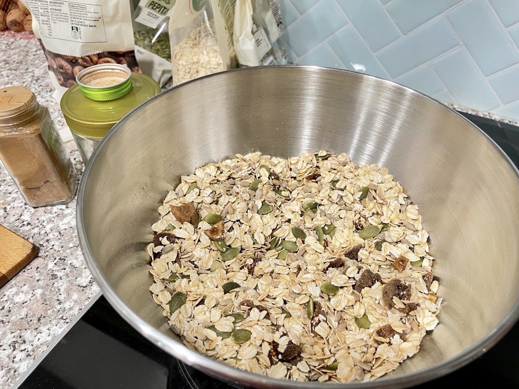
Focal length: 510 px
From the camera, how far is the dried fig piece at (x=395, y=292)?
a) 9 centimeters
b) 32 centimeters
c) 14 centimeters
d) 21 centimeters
b)

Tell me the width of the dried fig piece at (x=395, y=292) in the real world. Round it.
2 centimeters

